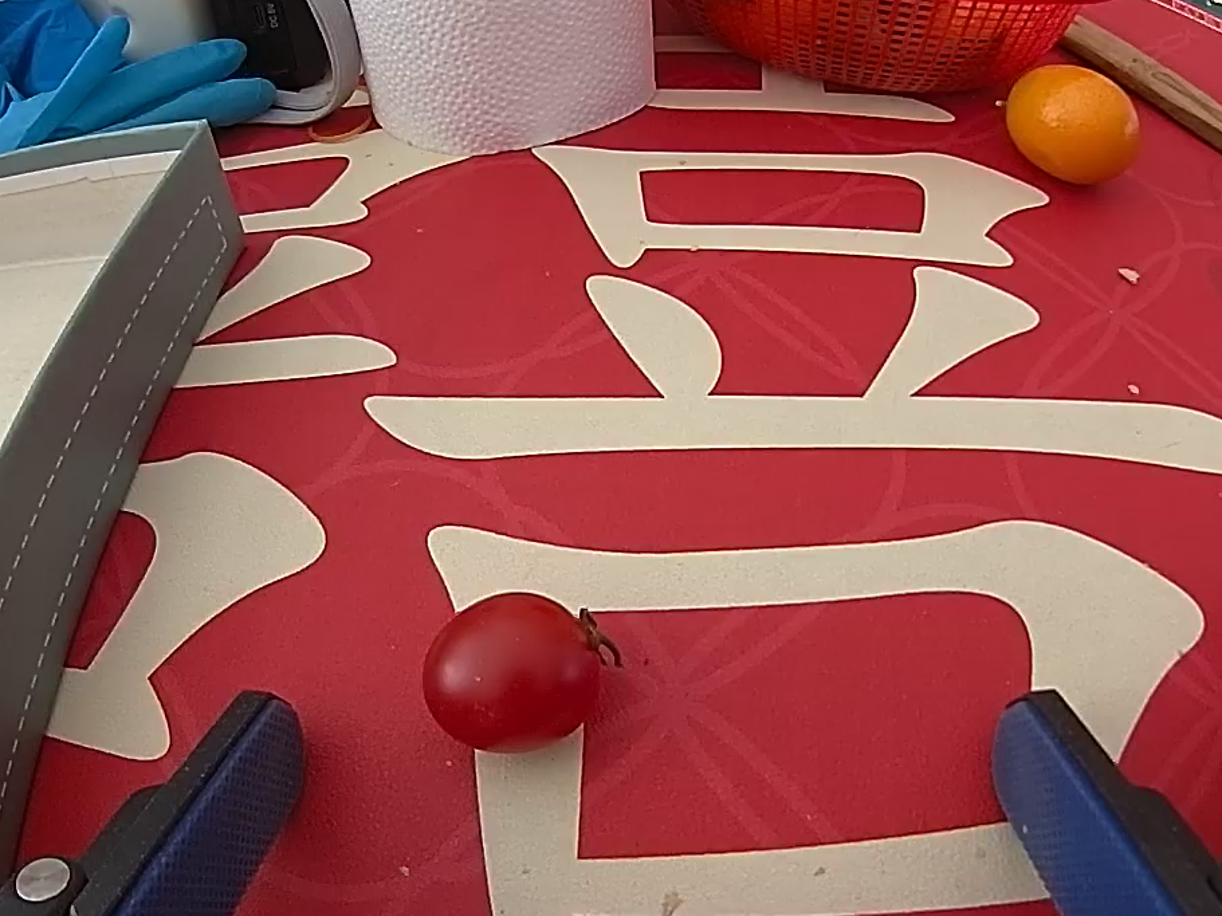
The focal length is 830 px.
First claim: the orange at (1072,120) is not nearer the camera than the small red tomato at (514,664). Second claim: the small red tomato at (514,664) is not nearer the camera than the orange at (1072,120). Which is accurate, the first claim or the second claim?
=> The first claim.
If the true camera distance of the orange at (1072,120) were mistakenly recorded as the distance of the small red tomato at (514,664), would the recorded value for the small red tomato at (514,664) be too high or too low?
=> Too high.
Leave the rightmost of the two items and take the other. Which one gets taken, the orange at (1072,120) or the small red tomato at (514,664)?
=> The small red tomato.
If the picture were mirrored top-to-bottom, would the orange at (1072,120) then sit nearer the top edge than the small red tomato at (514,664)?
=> No.
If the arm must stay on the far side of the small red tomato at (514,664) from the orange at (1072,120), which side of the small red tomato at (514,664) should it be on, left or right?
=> Left.
